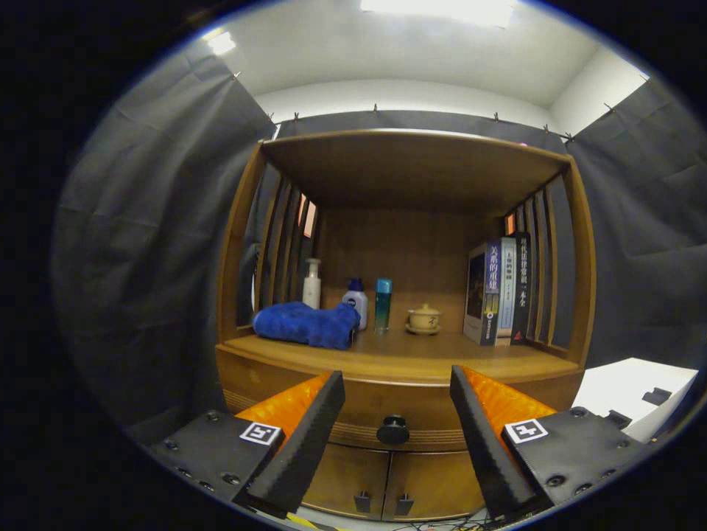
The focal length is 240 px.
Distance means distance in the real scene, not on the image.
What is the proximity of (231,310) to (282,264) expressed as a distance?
0.693 ft

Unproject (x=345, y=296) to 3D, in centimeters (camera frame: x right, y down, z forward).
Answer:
(-2.4, 9.2, 63.4)

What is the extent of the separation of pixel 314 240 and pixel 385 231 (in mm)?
216

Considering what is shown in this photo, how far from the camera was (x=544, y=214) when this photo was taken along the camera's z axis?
0.387 metres

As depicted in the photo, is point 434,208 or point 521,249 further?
point 434,208

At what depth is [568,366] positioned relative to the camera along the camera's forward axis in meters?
0.213

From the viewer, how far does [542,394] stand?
20.4cm

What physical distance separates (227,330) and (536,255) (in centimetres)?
61.7

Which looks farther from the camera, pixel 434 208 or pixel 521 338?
pixel 434 208

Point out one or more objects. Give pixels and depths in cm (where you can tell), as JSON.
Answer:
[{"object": "teal bottle", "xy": [383, 304], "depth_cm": 60.1}, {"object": "white pump bottle", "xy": [312, 284], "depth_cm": 63.5}, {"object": "round dark knob", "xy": [392, 429], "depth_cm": 21.9}, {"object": "countertop", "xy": [407, 354], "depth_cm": 38.0}, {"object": "top shelf", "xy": [411, 151], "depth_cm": 37.7}, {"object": "white table", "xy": [632, 394]}]

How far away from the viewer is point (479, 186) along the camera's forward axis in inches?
18.13

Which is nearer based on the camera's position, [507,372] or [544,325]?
[507,372]

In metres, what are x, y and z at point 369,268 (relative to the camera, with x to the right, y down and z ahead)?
(0.045, 0.008, 0.693)

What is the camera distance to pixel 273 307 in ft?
1.393

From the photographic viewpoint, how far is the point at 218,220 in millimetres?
1075

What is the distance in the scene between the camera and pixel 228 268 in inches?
14.26

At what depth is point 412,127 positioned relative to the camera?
129.8cm

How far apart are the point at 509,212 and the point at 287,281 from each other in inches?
24.80
